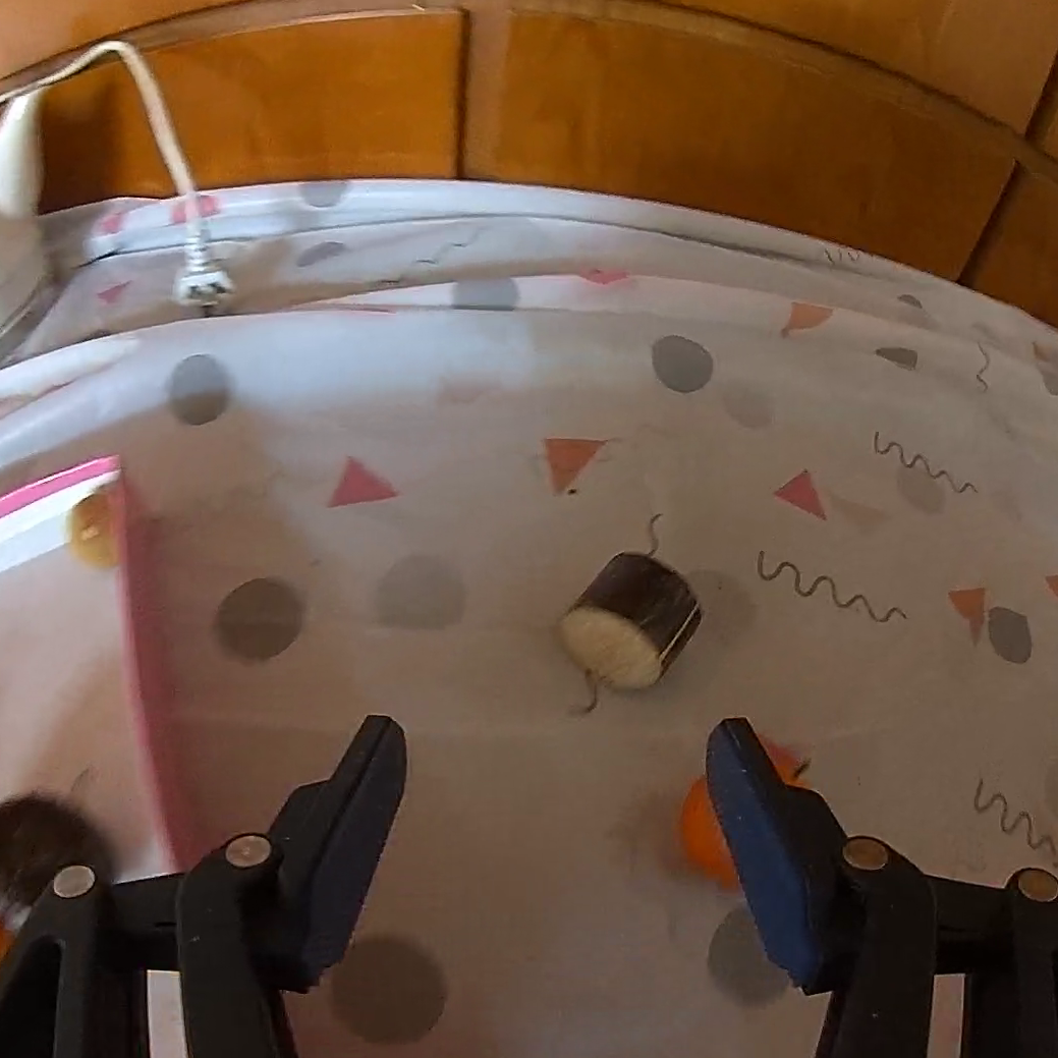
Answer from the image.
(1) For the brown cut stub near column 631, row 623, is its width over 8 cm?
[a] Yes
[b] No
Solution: b
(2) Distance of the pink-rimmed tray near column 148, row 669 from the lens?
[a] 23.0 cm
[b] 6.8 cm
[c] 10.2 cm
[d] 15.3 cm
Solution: d
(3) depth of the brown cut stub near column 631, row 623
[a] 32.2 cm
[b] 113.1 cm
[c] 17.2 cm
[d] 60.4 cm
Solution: c
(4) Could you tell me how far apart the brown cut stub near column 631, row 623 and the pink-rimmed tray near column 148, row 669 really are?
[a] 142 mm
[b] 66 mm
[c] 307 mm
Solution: a
